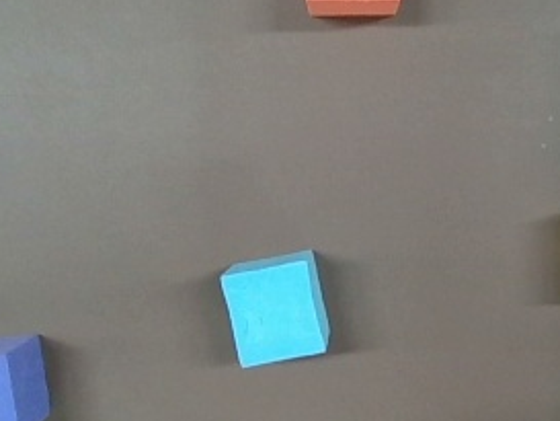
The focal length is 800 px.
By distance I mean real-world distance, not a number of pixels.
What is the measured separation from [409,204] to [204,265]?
6.08 inches

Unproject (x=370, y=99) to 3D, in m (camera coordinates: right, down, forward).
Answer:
(0.064, -0.077, 0.563)

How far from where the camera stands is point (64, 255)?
0.592m

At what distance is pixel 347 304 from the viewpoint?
1.884 ft

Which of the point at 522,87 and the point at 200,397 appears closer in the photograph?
the point at 522,87

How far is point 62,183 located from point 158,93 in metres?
0.095

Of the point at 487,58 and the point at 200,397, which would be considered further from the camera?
the point at 200,397

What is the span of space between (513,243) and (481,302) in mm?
49

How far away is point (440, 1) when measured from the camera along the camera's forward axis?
55.4cm

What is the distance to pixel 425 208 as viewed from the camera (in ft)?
1.852

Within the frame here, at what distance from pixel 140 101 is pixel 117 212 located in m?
0.080

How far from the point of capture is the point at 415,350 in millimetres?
571

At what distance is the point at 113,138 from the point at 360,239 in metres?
0.188

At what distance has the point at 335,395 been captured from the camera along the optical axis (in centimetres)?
57.9

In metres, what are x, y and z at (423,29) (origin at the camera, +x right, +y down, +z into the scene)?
(0.101, -0.125, 0.557)

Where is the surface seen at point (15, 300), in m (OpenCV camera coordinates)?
(-0.191, 0.067, 0.597)

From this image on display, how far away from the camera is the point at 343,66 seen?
564 mm

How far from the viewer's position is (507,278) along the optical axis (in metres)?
0.562

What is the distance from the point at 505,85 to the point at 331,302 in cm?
19.8

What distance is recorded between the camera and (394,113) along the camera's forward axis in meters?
0.562
